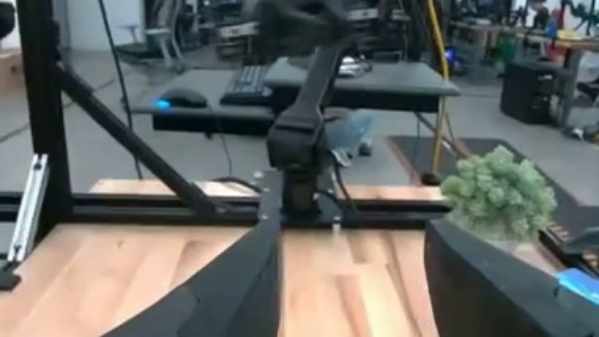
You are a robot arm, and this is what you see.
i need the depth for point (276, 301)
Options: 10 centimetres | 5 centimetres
10 centimetres
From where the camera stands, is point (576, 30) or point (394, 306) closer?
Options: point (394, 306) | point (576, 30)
point (394, 306)
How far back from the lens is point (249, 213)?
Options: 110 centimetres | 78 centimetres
78 centimetres
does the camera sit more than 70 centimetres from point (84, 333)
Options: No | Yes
No
